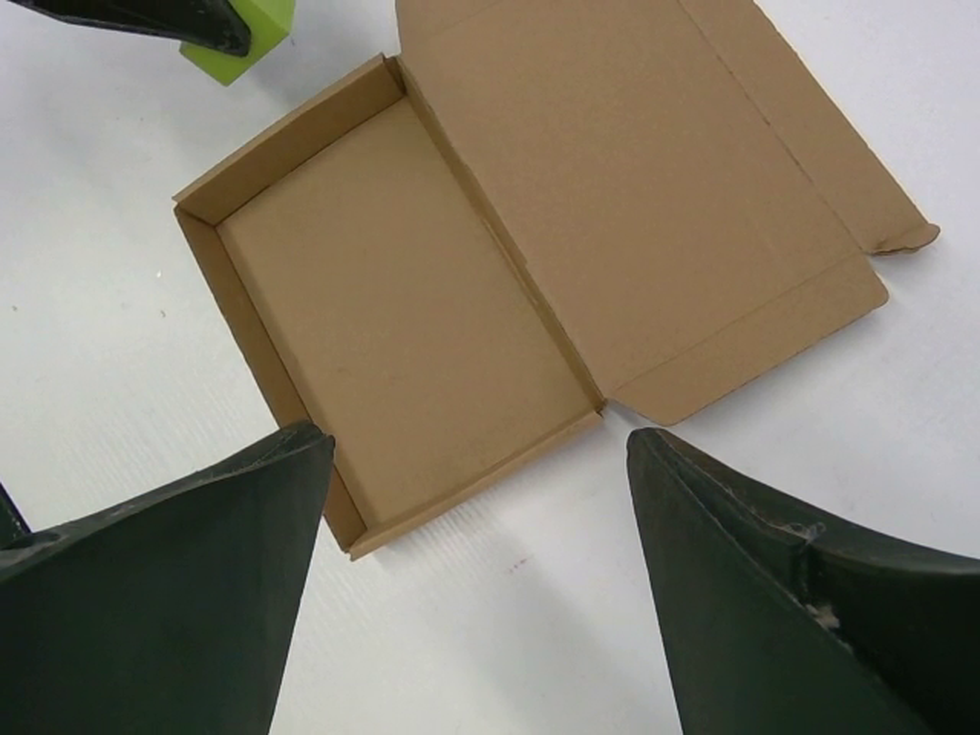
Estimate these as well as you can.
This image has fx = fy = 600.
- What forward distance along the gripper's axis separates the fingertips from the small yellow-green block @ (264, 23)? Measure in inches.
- That'd be 7.7 in.
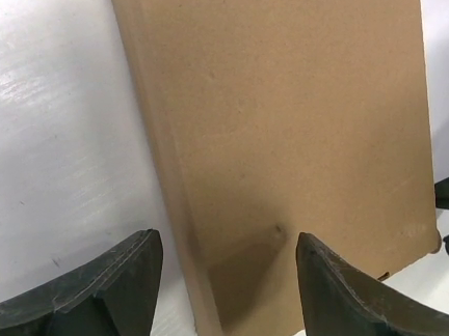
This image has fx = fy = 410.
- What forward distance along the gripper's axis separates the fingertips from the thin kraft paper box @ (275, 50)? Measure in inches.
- That'd be 2.0 in.
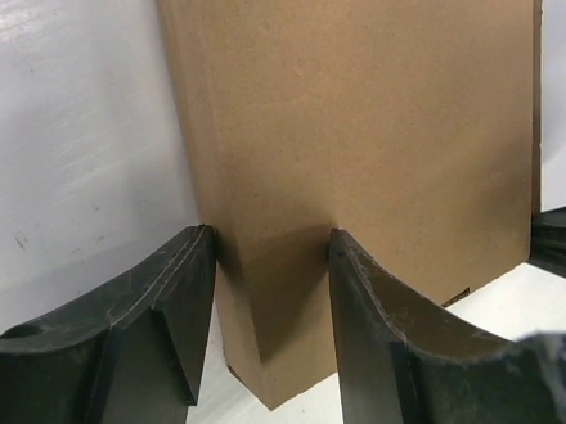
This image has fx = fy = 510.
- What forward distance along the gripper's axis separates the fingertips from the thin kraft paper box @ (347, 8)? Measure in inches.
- That'd be 1.7 in.
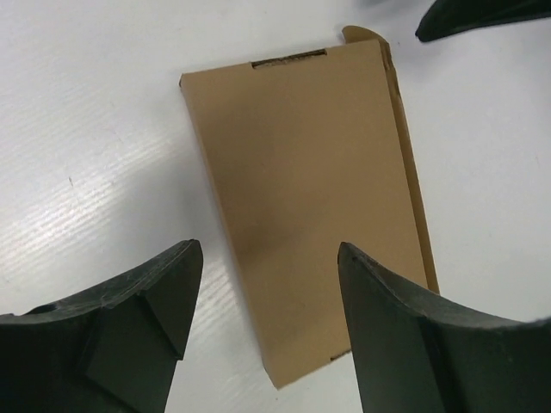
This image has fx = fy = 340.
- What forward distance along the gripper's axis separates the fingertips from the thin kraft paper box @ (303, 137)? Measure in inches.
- That'd be 3.3 in.
